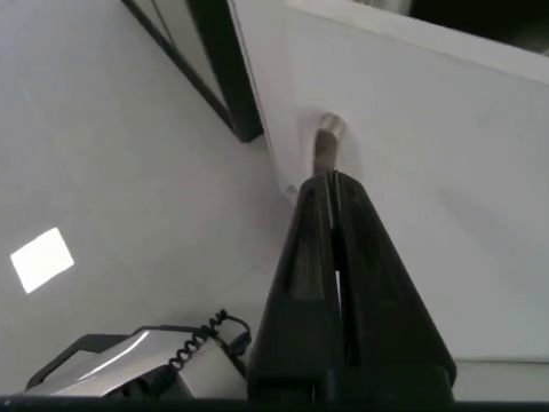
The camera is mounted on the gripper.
depth of the point at x=149, y=213 110.6 cm.
depth of the point at x=108, y=221 112.3 cm.
depth of the point at x=45, y=235 114.4 cm.
depth of the point at x=238, y=134 109.0 cm.
depth of the point at x=227, y=212 106.1 cm.
depth of the point at x=217, y=240 103.6 cm.
